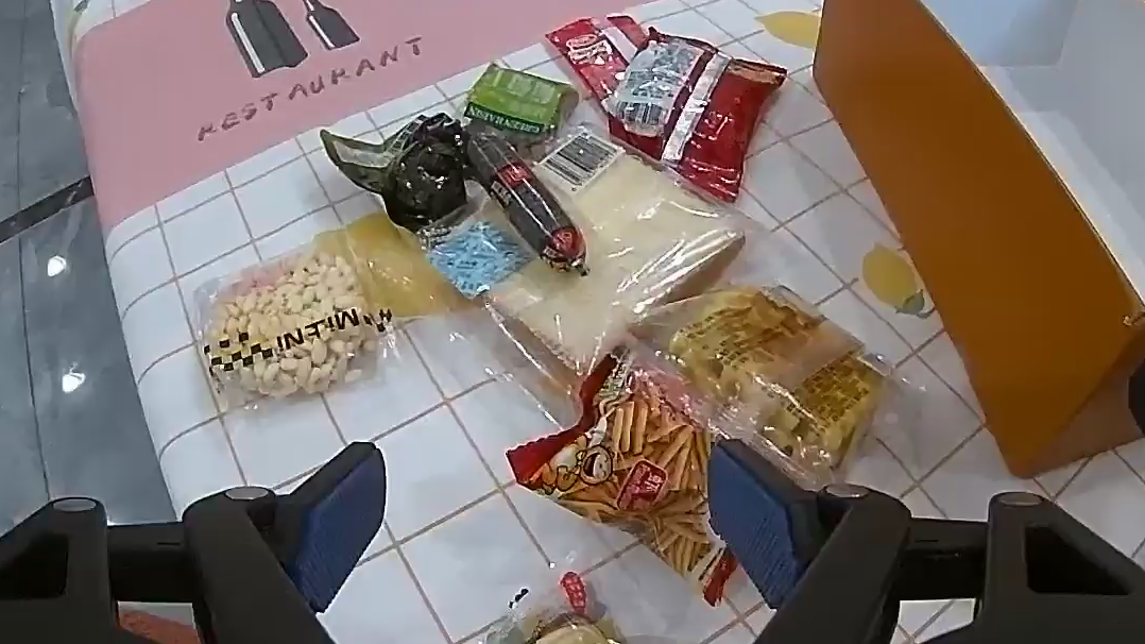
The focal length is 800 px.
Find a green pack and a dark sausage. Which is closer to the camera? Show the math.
Green pack: at (520, 98), depth ≈ 43.8 cm
Dark sausage: at (531, 202), depth ≈ 35.5 cm
Compare the depths: 35.5 < 43.8
Answer: dark sausage
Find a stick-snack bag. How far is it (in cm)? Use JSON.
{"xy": [637, 478], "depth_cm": 26.8}
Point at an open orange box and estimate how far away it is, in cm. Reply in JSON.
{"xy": [1030, 239], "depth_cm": 27.2}
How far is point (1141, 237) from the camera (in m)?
0.375
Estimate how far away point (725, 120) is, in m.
0.417
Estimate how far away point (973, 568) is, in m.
0.084
